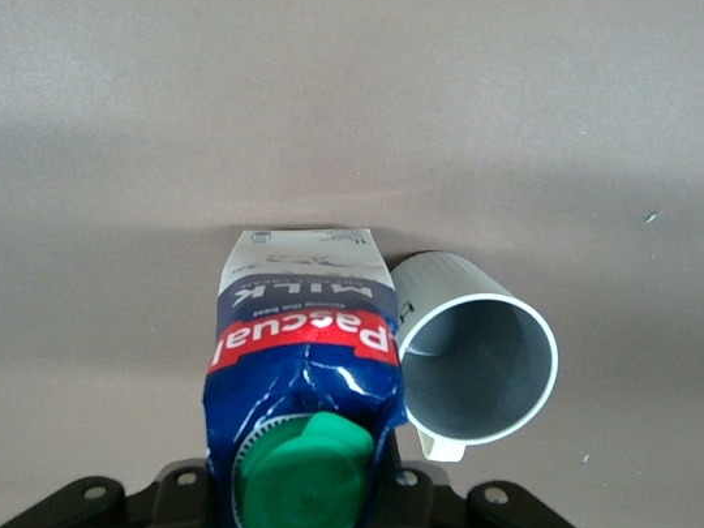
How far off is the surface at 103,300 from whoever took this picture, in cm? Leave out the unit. 31.7
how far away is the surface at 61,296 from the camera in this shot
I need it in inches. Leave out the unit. 12.4
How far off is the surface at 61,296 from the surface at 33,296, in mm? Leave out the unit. 18
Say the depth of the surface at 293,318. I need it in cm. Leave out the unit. 13.1
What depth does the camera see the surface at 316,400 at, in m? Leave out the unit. 0.116
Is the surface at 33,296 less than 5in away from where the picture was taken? no
